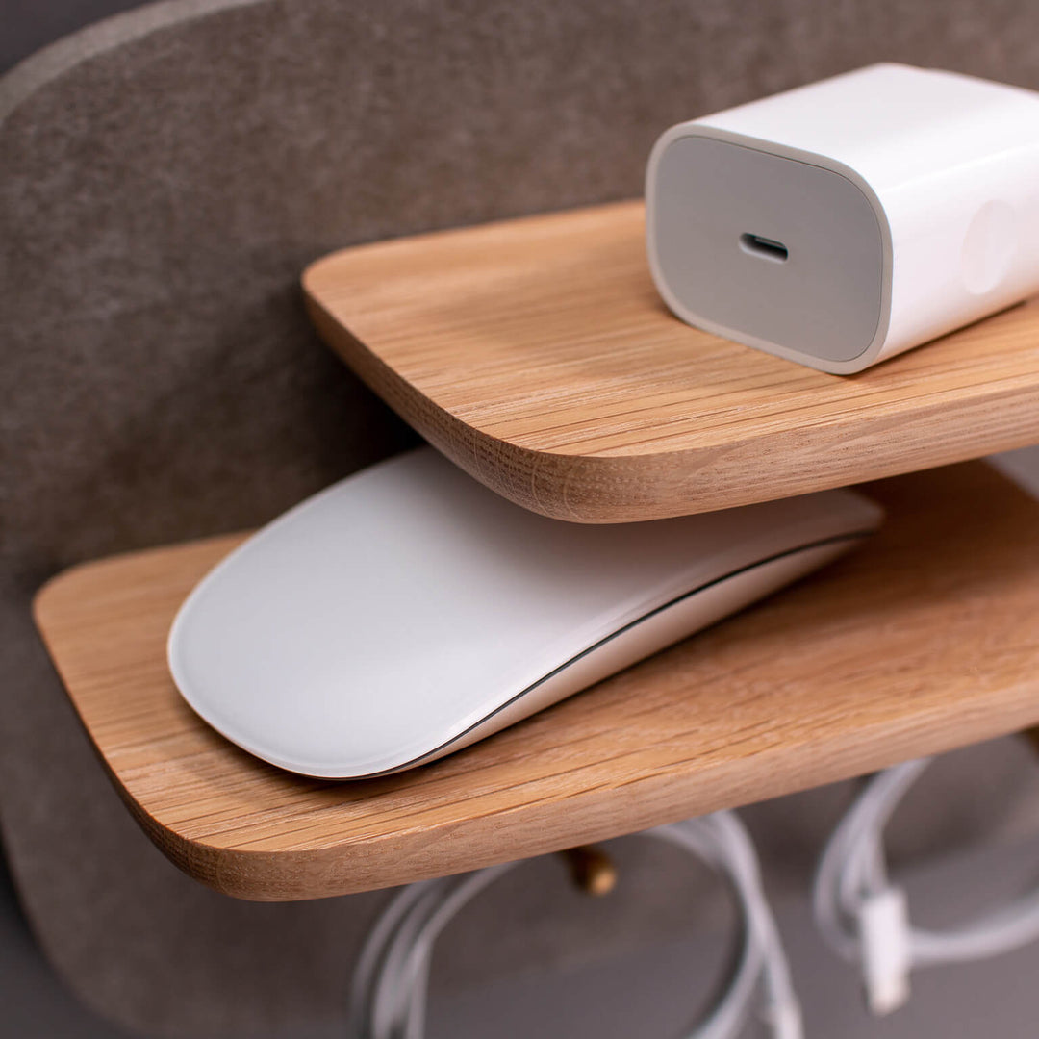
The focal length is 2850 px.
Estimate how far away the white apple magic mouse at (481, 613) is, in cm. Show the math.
Opposite edges: (288, 770), (849, 492)
Physical size ≈ 9.6 cm
Apparent size = √((849 − 288)² + (770 − 492)²) = 626 px
Depth = focal length × physical size ÷ apparent size = 2850 × 9.6 ÷ 626 = 43.7 cm
